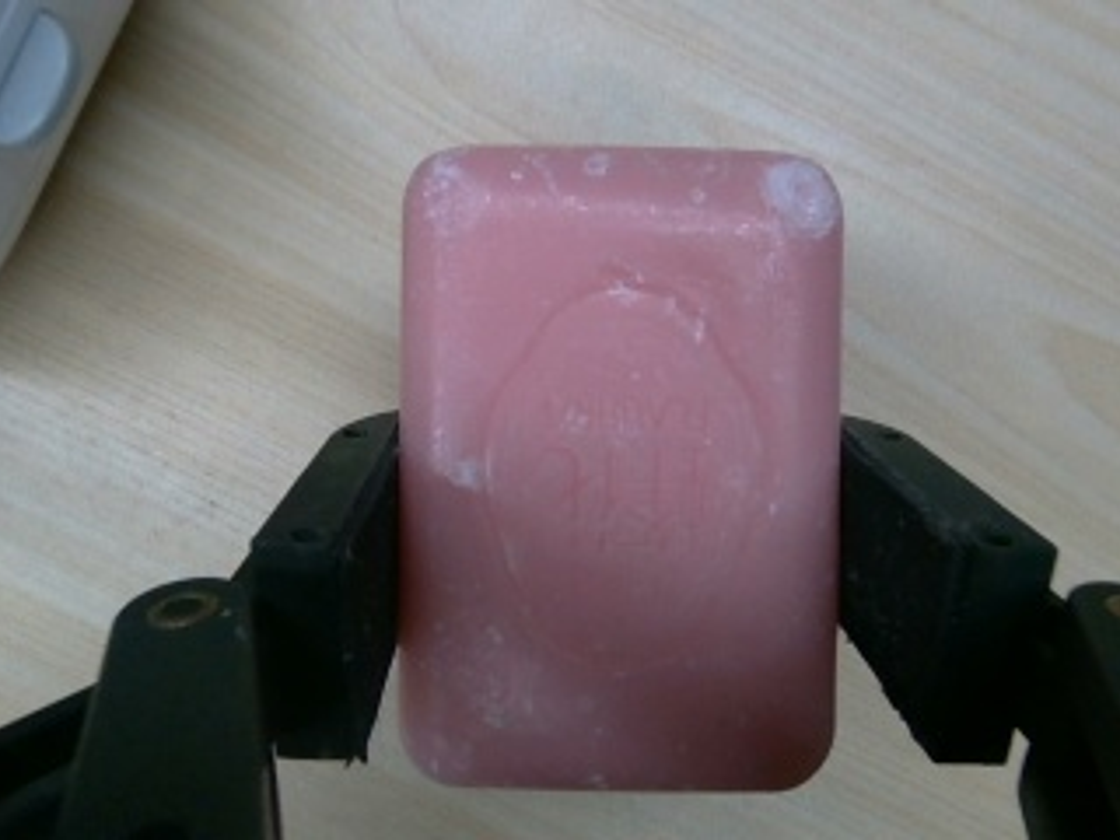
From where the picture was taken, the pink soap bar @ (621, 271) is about 3 in away.
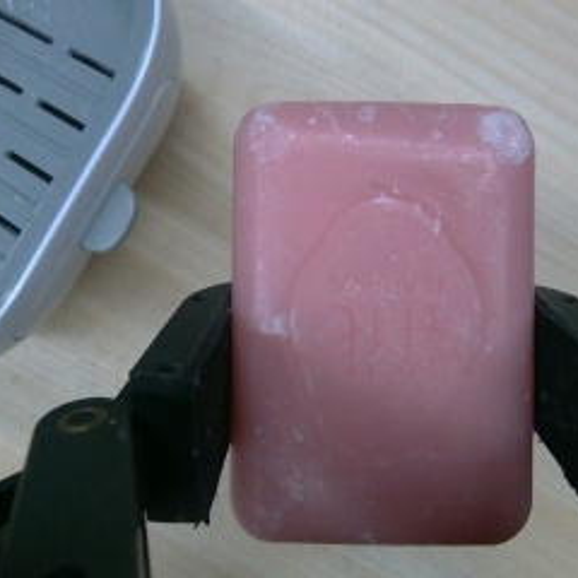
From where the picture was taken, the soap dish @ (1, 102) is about 6 in away.
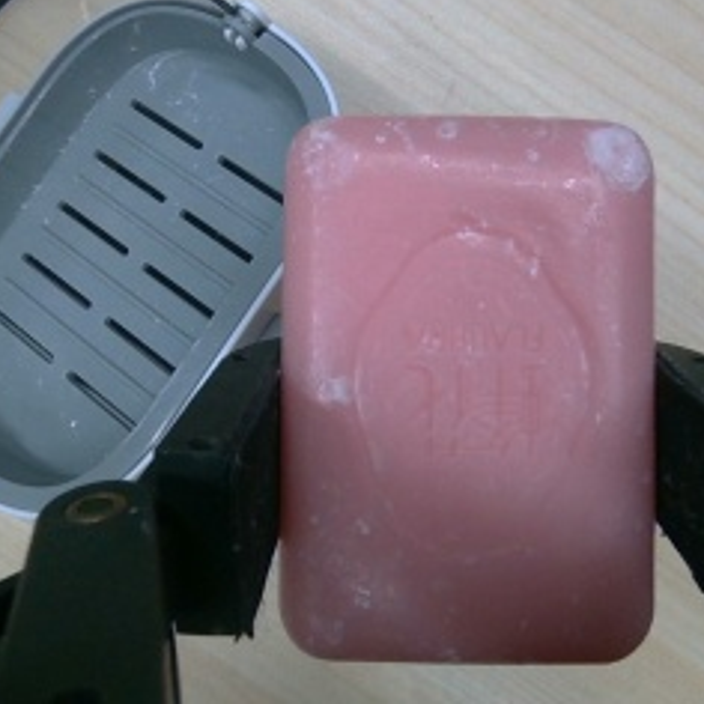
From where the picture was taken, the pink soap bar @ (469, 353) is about 3 in away.
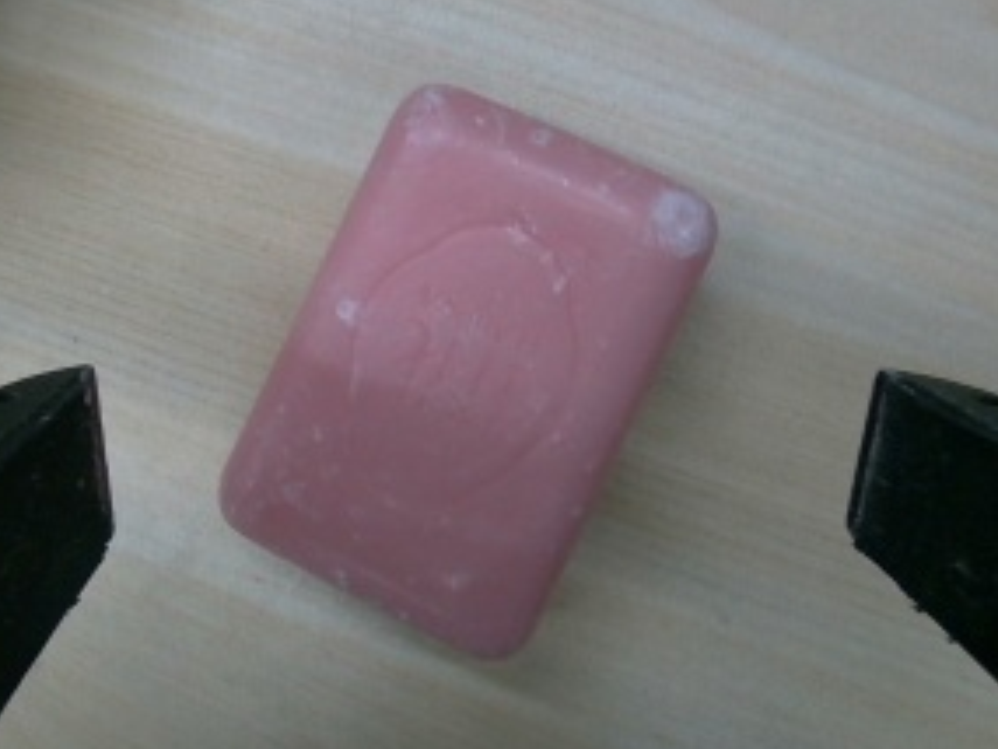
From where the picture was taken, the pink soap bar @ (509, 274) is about 4 in away.
